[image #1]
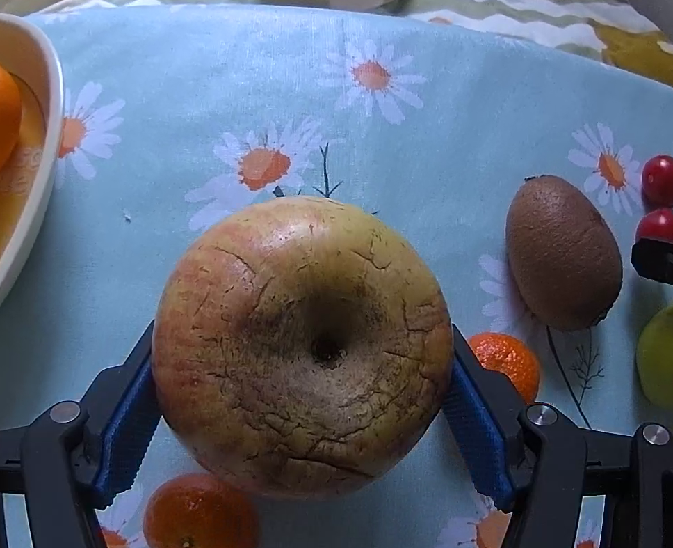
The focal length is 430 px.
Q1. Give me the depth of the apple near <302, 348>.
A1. 82 mm

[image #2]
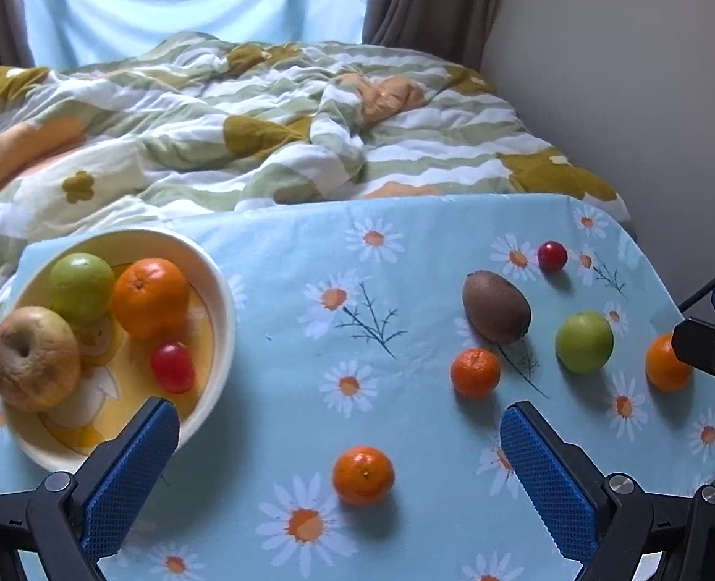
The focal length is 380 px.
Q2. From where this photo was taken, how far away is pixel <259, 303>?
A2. 289 mm

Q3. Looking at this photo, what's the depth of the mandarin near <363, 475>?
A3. 198 mm

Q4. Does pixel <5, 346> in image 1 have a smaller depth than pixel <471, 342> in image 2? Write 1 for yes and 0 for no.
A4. 1

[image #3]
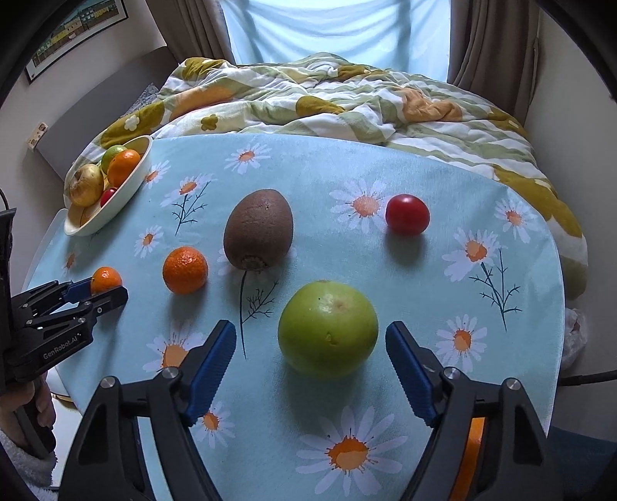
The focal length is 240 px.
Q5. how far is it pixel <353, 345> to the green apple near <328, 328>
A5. 14 mm

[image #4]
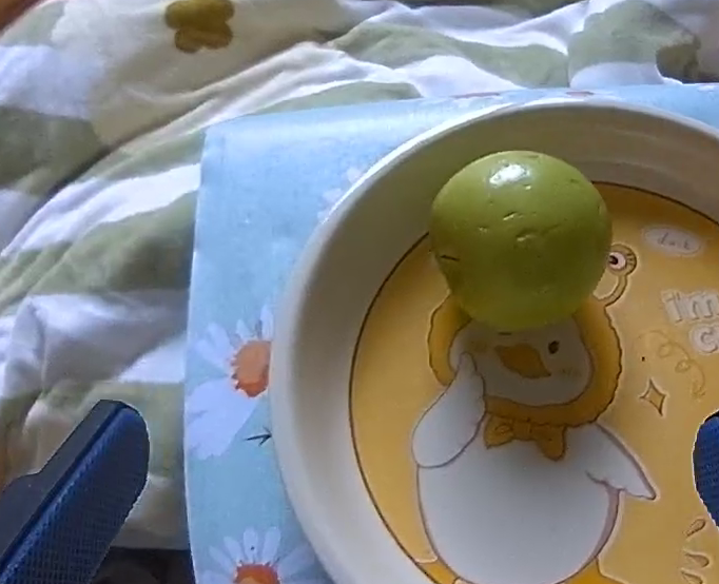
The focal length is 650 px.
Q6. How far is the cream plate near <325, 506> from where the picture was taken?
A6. 160 mm

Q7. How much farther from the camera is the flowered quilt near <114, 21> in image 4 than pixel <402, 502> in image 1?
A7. 387 mm

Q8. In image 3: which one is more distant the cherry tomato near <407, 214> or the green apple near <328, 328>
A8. The cherry tomato

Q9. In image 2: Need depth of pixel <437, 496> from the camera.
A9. 223 mm

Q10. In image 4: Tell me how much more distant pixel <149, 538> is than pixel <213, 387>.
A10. 177 mm

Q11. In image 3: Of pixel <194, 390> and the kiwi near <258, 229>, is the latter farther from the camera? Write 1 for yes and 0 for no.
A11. 1

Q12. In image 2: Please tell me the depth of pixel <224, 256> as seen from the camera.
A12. 311 mm

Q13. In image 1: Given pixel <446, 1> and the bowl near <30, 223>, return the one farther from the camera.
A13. Pixel <446, 1>

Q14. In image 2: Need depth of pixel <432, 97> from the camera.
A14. 897 mm

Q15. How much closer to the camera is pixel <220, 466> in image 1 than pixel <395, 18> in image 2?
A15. 1034 mm

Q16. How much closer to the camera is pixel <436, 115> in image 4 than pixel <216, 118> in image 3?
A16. 349 mm

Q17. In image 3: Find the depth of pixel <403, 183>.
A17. 194 mm

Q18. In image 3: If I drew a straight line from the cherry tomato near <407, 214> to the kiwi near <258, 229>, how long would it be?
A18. 101 mm

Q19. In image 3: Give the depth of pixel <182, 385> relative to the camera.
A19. 64 mm

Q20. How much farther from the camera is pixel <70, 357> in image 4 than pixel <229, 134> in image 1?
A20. 228 mm

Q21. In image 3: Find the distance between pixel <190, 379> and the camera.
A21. 67 mm

